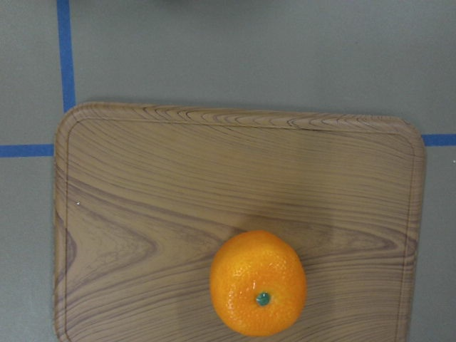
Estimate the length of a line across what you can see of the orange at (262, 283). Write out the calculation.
Physical size ≈ 6.7 cm
Edge pixels: (210, 283), (306, 283)
Apparent size = 306 − 210 = 96 px
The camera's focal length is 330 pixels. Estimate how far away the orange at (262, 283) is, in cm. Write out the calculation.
Distance from the camera = focal length × physical size / apparent size = 330 × 6.7 / 96 = 23.0 cm
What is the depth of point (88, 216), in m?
0.270
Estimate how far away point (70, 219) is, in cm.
27.0
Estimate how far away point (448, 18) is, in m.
0.271
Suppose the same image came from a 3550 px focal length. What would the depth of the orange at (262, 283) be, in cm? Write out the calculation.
Distance from the camera = focal length × physical size / apparent size = 3550 × 6.7 / 96 = 247.8 cm
